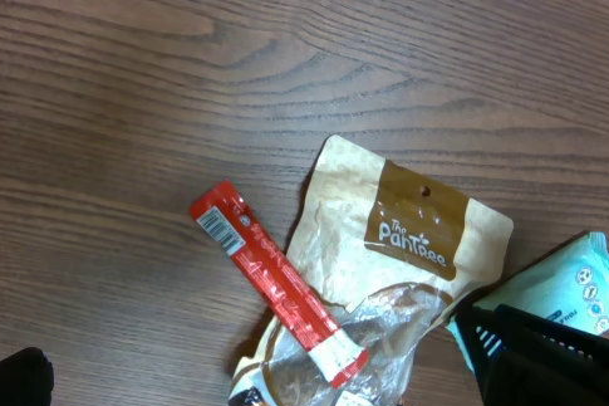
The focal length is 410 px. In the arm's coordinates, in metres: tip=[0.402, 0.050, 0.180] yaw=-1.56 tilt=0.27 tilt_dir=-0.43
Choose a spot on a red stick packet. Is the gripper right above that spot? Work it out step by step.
Red stick packet: pixel (220, 211)
Spot straight below the gripper: (230, 223)
Error right in the image ≈ -0.007 m
Error up in the image ≈ 0.007 m
Image right, in the arm's axes = (cos(yaw), sin(yaw)) = (cos(-1.56), sin(-1.56)) = (0.011, -1.000)
Image up, in the arm's axes = (-sin(yaw), cos(yaw)) = (1.000, 0.011)
Move = error right × image right + error up × image up = -0.007 × (0.011, -1.000) + 0.007 × (1.000, 0.011) = (0.007, 0.007) m
Target = tip + move = (0.402, 0.050) + (0.007, 0.007) = (0.409, 0.057) m
Length of the move = √(0.007² + 0.007²) = 0.010 m
Lined up (within 0.02 m)? 0.010 < 0.02, so yes
